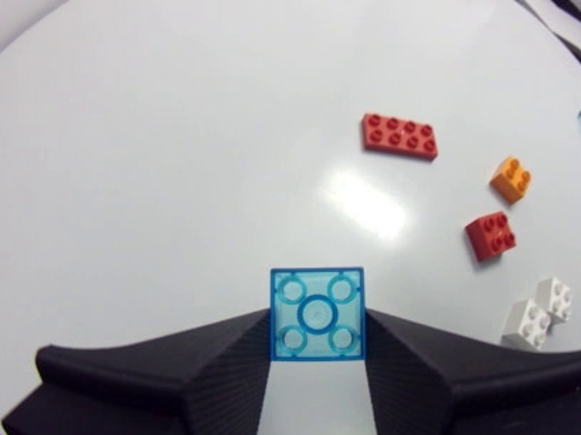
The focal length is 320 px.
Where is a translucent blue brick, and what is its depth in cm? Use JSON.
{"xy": [316, 295], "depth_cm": 10.2}
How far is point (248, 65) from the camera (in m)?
0.260
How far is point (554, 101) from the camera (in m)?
0.357
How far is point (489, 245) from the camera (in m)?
0.218
